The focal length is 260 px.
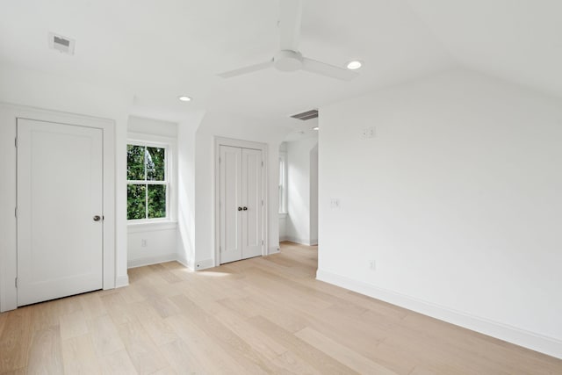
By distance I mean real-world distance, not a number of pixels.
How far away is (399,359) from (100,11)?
10.7ft

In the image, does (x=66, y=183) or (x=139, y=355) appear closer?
(x=139, y=355)

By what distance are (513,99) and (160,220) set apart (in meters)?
4.94

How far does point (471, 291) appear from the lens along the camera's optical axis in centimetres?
246

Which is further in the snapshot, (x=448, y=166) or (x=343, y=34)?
(x=448, y=166)

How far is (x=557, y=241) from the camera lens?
2066 millimetres

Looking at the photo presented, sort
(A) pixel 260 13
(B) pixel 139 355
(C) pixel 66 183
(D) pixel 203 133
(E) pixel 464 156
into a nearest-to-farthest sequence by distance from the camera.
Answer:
(A) pixel 260 13 → (B) pixel 139 355 → (E) pixel 464 156 → (C) pixel 66 183 → (D) pixel 203 133

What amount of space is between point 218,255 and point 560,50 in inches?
171

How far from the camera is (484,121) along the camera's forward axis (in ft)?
7.84

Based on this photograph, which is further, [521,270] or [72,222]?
[72,222]

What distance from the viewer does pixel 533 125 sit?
7.07ft

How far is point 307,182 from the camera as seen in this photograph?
6.10m

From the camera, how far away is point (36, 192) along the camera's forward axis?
2918 mm

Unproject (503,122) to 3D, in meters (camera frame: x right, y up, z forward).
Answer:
(1.94, 0.57, 2.29)

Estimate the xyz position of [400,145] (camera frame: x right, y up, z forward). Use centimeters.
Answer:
(135, 47, 295)

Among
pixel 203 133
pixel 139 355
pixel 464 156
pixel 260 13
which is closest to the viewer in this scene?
pixel 260 13

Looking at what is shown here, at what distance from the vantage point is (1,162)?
2.72 m

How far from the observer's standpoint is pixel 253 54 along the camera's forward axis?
2262 millimetres

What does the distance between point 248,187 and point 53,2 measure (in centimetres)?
345

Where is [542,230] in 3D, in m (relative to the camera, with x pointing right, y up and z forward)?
(2.11, -0.35, 2.12)

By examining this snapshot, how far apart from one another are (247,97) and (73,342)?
9.98 ft

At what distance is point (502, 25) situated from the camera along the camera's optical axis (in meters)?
1.48

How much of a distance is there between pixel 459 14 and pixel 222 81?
216cm
